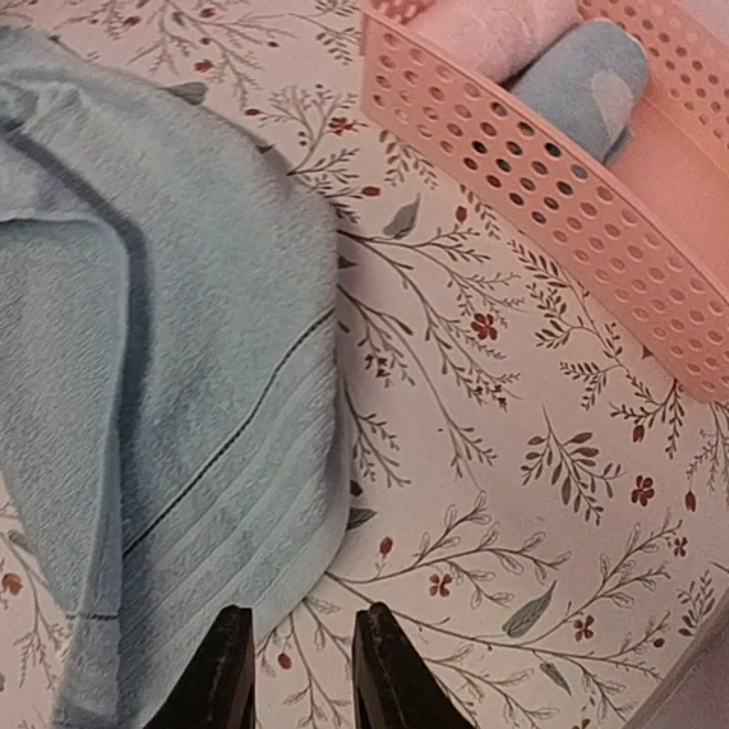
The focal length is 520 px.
**Question:** Taking the blue towel seen at (137, 277) as the fixed target, in which direction, right or left, must the pink towel seen at (492, 38) travel within the frame?
**Answer:** Left

**Question:** Looking at the photo, should the gripper move up or down to increase its distance from the pink towel seen at (492, 38)?
**Answer:** Down

